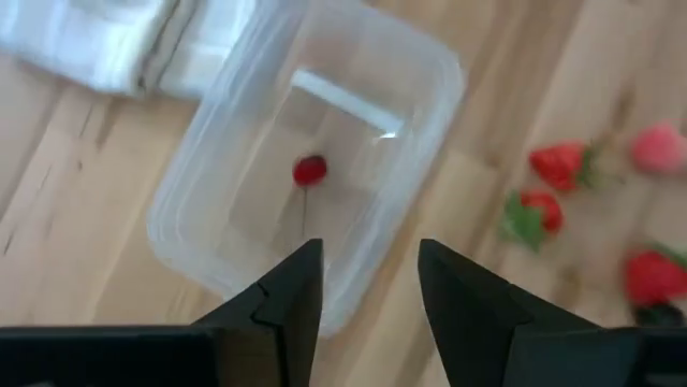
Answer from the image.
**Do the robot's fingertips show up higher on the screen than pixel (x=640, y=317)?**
Yes

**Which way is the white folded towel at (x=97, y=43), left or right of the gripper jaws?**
Left

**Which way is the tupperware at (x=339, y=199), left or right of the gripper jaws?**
Left

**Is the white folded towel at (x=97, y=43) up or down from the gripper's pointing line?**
Up

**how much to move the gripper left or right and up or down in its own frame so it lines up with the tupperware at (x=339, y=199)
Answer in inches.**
0.6 in left / 1.1 in down

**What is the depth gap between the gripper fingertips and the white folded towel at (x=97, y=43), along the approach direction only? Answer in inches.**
5.5 in

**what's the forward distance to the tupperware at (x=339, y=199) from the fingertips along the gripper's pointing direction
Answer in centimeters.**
12.6 cm

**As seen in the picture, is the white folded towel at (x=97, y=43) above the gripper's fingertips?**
Yes

